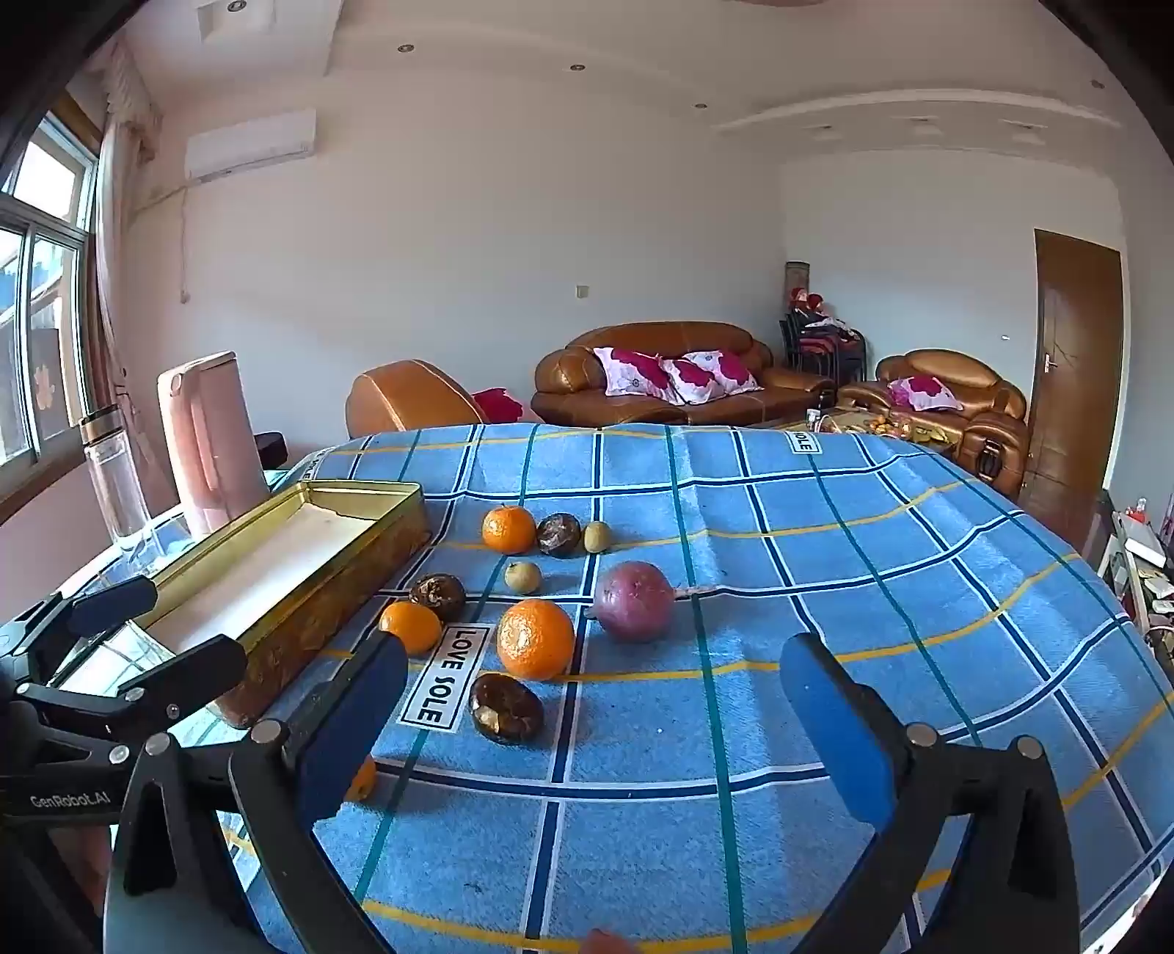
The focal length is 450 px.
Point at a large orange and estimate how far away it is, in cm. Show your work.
Location: (536, 634)
Edge pixels: (536, 599), (536, 679)
Size in the image = 679 − 599 = 80 px
Physical size ≈ 4.6 cm
Distance = focal length × physical size ÷ size in the image = 450 × 4.6 ÷ 80 = 25.9 cm
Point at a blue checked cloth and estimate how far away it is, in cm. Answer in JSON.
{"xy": [674, 809], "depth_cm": 16.8}
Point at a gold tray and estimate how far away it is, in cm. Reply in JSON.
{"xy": [303, 621], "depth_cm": 25.9}
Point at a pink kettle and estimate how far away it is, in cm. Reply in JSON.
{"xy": [218, 472], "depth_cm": 41.2}
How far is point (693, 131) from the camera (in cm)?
278.7
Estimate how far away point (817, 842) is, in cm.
13.8
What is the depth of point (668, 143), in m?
2.728
